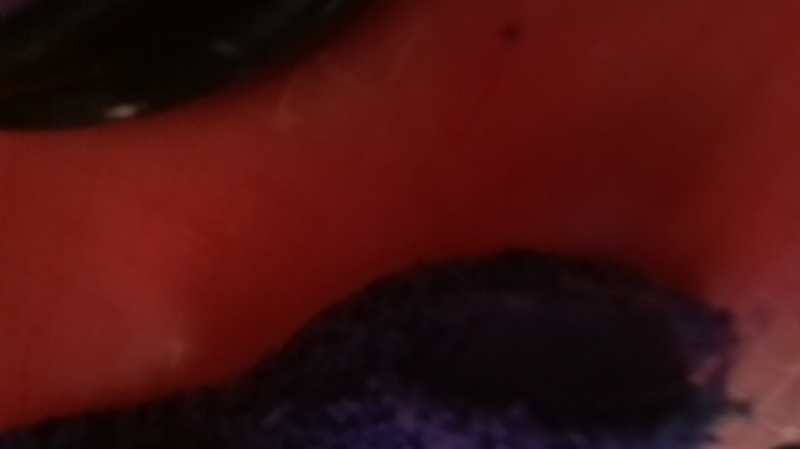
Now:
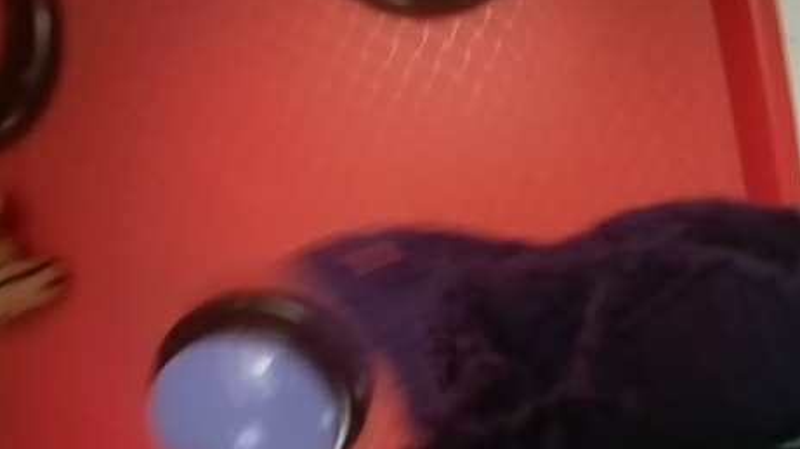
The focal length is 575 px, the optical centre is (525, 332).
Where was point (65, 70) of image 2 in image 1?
out of view
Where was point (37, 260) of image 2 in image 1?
out of view
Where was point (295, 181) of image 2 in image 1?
out of view
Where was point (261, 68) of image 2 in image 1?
out of view
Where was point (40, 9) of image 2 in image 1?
out of view
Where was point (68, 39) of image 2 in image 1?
out of view
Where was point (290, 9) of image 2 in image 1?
out of view
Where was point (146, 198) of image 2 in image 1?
out of view
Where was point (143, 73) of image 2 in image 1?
out of view
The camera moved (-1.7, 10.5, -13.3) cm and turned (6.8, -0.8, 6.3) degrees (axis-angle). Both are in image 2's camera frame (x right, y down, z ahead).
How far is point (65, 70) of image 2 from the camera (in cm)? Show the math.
In image 1: out of view, so can't triangulate
Depth by eye ≈ 18.7 cm
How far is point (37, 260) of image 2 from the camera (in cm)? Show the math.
In image 1: out of view, so can't triangulate
Depth by eye ≈ 20.4 cm
